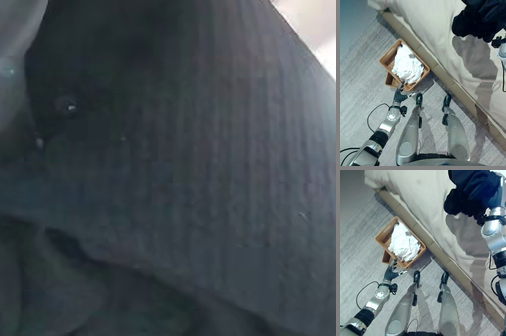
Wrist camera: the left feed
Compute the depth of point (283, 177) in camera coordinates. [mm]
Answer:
64mm
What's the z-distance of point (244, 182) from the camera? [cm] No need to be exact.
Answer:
6cm
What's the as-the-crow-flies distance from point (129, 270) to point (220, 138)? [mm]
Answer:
24mm
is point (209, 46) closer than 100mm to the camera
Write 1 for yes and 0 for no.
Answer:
1
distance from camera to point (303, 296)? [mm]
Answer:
61mm
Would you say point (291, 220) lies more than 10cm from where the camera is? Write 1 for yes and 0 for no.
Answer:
0
